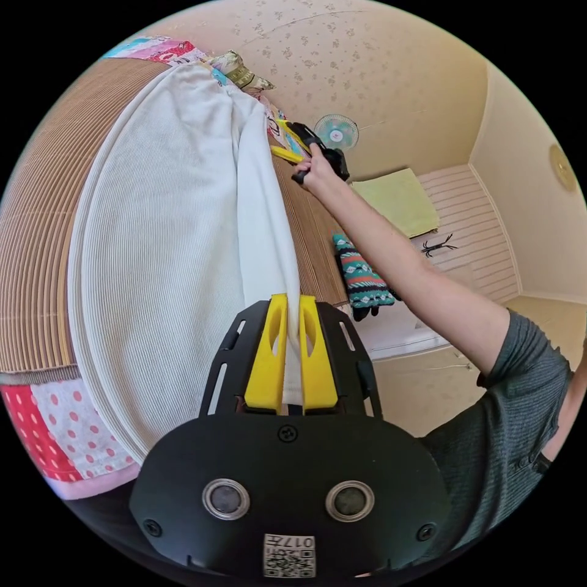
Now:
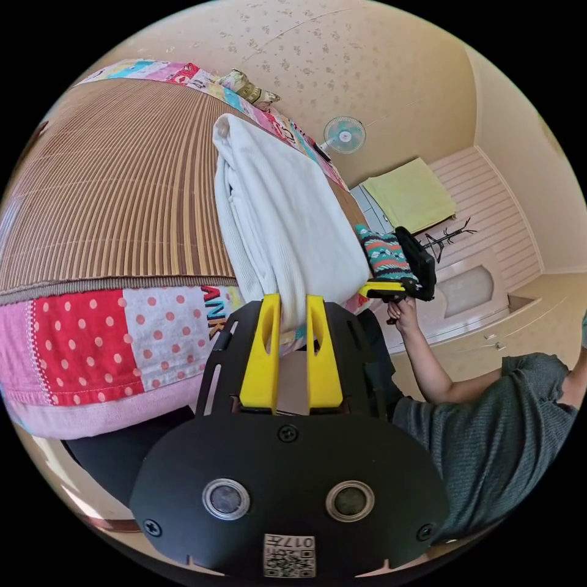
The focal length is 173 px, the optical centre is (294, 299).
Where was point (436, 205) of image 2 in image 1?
[418, 217]
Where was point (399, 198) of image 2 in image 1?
[382, 206]
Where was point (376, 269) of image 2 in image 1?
[350, 285]
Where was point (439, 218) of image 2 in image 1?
[420, 231]
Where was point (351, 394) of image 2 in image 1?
on the gripper
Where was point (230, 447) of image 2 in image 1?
on the gripper
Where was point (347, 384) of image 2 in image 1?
on the gripper
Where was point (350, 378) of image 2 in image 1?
on the gripper
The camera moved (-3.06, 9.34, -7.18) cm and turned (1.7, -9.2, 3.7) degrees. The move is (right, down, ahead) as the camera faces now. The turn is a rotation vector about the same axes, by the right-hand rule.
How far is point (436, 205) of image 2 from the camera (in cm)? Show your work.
Same point in image 1: (418, 217)
Lens distortion: too large to triangulate
Depth by eye ≈ 154.6 cm
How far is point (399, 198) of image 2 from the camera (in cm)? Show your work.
Same point in image 1: (382, 206)
Lens distortion: too large to triangulate
Depth by eye ≈ 177.8 cm
